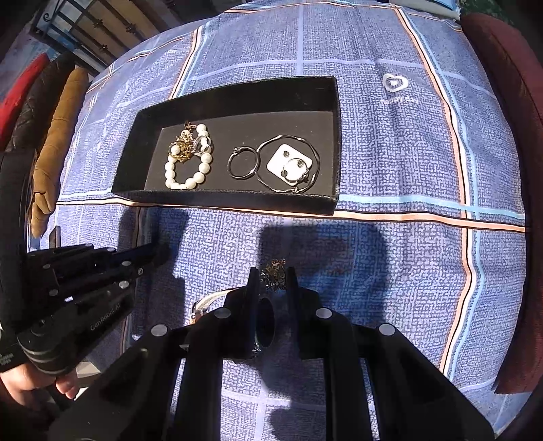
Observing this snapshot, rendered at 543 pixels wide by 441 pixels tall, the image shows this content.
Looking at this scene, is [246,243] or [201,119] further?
[201,119]

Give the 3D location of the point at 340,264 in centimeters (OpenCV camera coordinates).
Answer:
(5.0, 3.2, 14.1)

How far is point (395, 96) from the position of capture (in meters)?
0.139

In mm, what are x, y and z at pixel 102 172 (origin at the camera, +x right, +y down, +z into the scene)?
(-245, -69, 226)

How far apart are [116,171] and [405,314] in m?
0.277

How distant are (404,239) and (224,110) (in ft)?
0.624

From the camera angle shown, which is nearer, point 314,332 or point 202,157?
point 314,332

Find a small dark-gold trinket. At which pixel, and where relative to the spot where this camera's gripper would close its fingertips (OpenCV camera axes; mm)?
(275, 271), offset (2, -4, -1)

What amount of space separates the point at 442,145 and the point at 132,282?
26.0cm

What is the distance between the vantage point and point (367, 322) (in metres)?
0.124

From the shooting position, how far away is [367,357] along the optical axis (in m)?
0.064

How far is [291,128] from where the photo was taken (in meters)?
0.167

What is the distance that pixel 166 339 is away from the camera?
0.202ft

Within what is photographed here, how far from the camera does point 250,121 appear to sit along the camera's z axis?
7.03 inches

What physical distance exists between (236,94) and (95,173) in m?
0.257

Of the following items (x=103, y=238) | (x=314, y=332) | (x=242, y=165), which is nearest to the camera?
(x=314, y=332)

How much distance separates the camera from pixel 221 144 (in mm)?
183

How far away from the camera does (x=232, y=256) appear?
0.160 m
